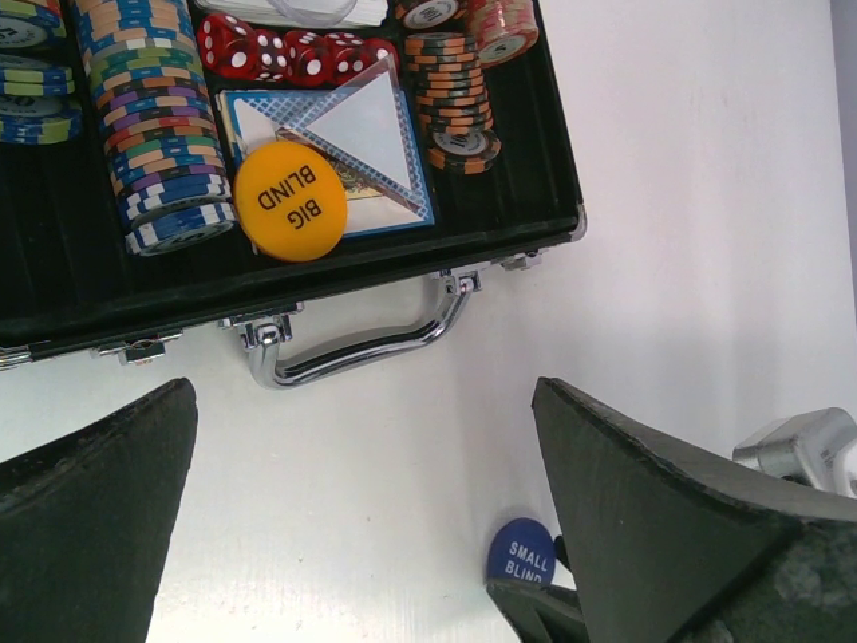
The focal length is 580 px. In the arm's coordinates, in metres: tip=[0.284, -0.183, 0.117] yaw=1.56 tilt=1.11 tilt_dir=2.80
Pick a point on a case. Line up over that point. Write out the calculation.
Case: at (47, 294)
Spot straight below the gripper: (223, 396)
Offset right in the picture: about -0.068 m
Offset up in the picture: about 0.035 m
Picture right, in the arm's axes = (cos(yaw), sin(yaw)) = (cos(1.56), sin(1.56)) = (0.011, 1.000)
Picture up, in the arm's axes = (-sin(yaw), cos(yaw)) = (-1.000, 0.011)
Move = offset right * picture right + offset up * picture up = -0.068 * (0.011, 1.000) + 0.035 * (-1.000, 0.011) = (-0.036, -0.068) m
Target = tip + move = (0.284, -0.183) + (-0.036, -0.068) = (0.248, -0.251) m
Length of the move = sqrt((-0.036)^2 + (-0.068)^2) = 0.077 m
Lined up before the move (within 0.02 m)? 0.077 >= 0.02, so no
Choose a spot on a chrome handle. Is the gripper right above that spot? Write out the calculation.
Chrome handle: at (267, 334)
Spot straight below the gripper: (223, 396)
Offset right in the picture: about 0.007 m
Offset up in the picture: about 0.023 m
Picture right, in the arm's axes = (cos(yaw), sin(yaw)) = (cos(1.56), sin(1.56)) = (0.011, 1.000)
Picture up, in the arm's axes = (-sin(yaw), cos(yaw)) = (-1.000, 0.011)
Move = offset right * picture right + offset up * picture up = 0.007 * (0.011, 1.000) + 0.023 * (-1.000, 0.011) = (-0.023, 0.007) m
Target = tip + move = (0.284, -0.183) + (-0.023, 0.007) = (0.261, -0.176) m
Length of the move = sqrt((-0.023)^2 + 0.007^2) = 0.024 m
Lined up (within 0.02 m)? 0.024 >= 0.02, so no
